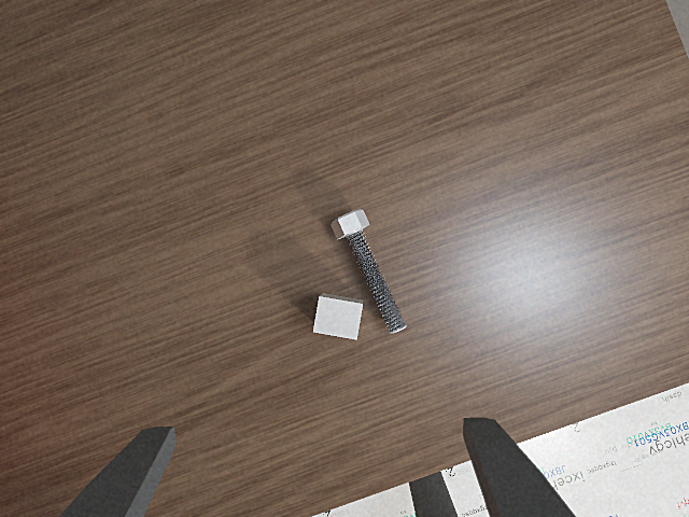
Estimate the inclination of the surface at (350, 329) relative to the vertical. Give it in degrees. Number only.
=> 90
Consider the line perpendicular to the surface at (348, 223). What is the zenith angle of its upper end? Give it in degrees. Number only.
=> 0
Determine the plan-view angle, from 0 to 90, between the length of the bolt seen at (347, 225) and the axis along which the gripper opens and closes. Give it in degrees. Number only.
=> 67
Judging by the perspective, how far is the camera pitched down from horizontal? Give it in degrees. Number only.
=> 88
